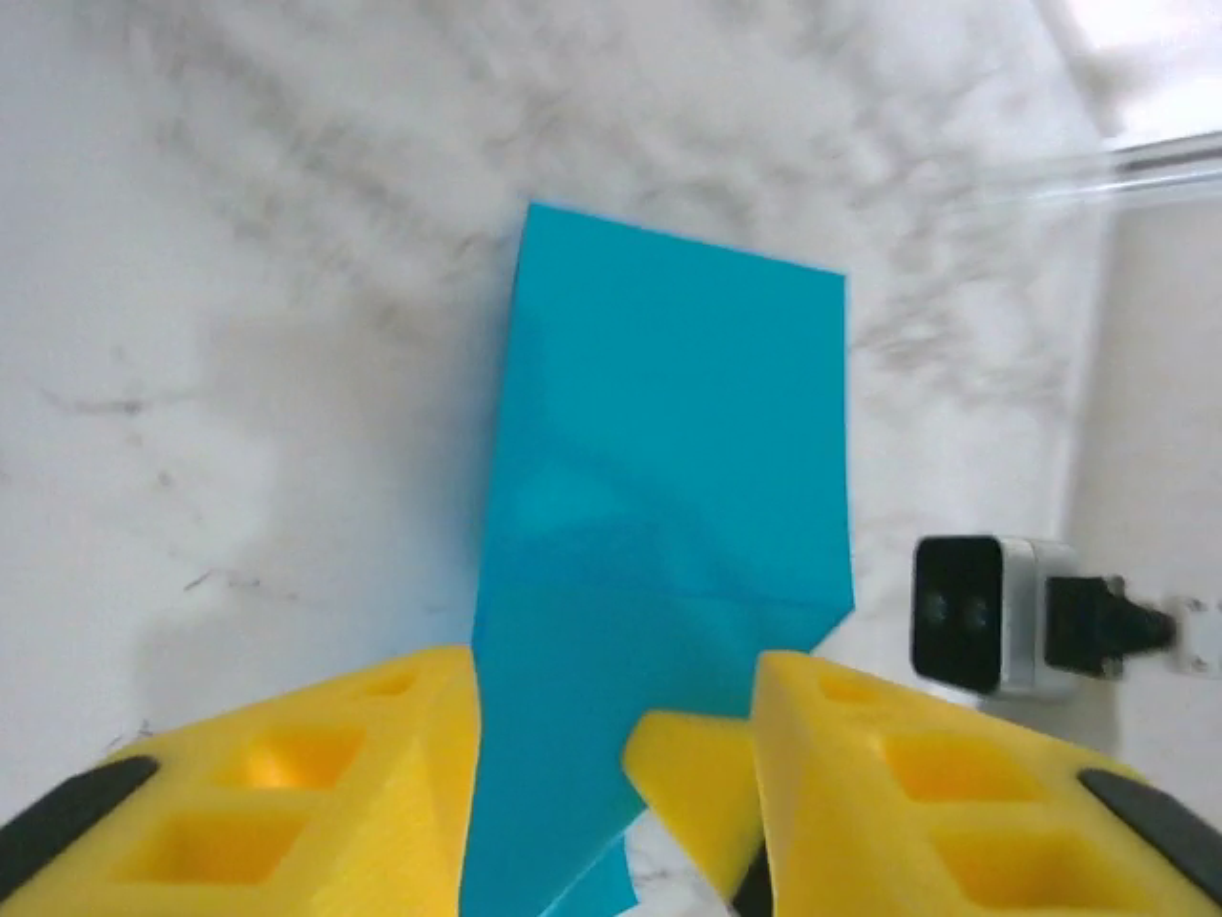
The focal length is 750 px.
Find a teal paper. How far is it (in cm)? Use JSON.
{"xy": [669, 530], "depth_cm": 18.5}
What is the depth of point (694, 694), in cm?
18.1
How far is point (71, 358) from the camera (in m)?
0.139
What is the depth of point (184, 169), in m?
0.149
